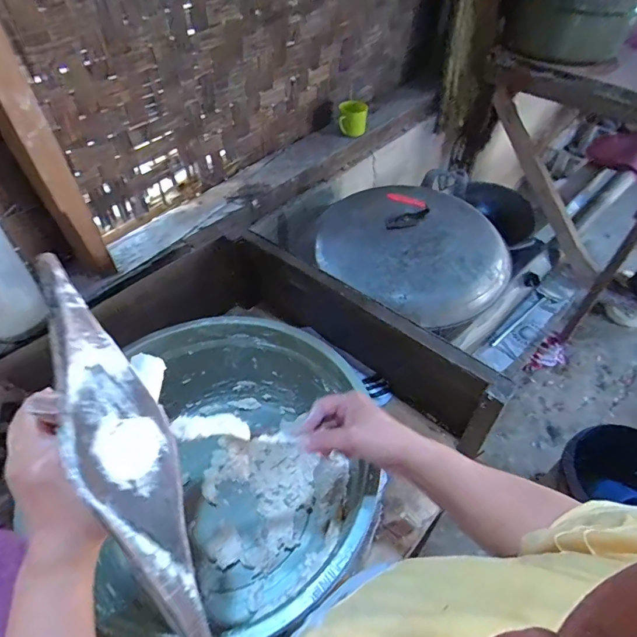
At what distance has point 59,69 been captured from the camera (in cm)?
66.8

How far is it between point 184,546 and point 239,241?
0.58 m

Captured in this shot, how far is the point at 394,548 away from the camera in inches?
23.86

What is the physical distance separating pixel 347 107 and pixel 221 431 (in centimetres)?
102.0

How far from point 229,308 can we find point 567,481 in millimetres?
957

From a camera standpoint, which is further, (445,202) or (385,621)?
(445,202)

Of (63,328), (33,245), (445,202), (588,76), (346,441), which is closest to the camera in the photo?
(63,328)

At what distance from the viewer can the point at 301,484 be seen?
0.64 m

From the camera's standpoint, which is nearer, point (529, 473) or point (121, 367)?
point (121, 367)

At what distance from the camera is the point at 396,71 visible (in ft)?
4.56

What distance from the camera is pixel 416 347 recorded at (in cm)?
62.1

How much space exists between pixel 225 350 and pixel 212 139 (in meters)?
0.54

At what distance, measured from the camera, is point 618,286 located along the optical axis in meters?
1.92

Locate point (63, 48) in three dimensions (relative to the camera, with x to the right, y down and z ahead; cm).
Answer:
(-38.5, -40.8, 65.7)

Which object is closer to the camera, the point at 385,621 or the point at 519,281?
the point at 385,621

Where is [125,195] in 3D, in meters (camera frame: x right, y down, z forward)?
(-0.386, -0.247, 0.871)

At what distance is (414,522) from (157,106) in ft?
2.80

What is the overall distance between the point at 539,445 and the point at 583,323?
51.5cm

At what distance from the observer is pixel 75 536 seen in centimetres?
28.5

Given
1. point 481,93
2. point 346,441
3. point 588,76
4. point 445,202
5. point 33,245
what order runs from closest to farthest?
1. point 346,441
2. point 33,245
3. point 445,202
4. point 588,76
5. point 481,93

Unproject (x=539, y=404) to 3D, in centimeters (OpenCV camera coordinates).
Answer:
(79.1, 30.7, 155.4)

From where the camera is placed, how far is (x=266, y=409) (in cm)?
74.8

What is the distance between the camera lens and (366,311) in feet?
2.16
